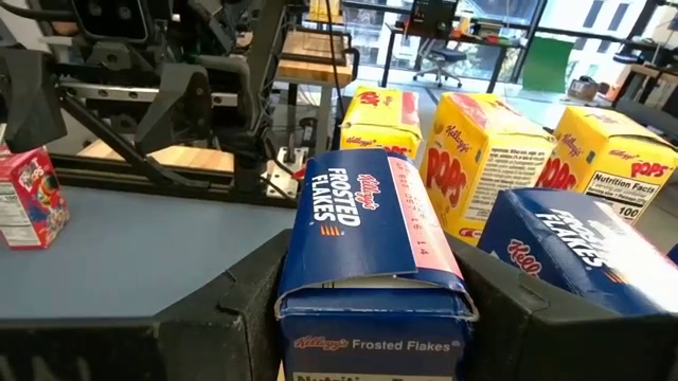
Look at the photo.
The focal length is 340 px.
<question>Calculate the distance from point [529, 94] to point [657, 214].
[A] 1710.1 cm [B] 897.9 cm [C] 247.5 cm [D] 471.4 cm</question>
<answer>C</answer>
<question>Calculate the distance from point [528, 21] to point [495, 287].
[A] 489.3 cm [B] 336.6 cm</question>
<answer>A</answer>
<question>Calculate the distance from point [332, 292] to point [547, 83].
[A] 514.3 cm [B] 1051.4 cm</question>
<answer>A</answer>
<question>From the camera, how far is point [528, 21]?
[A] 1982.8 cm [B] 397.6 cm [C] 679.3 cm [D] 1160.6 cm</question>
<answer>B</answer>
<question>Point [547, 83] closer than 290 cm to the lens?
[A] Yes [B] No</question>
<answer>B</answer>
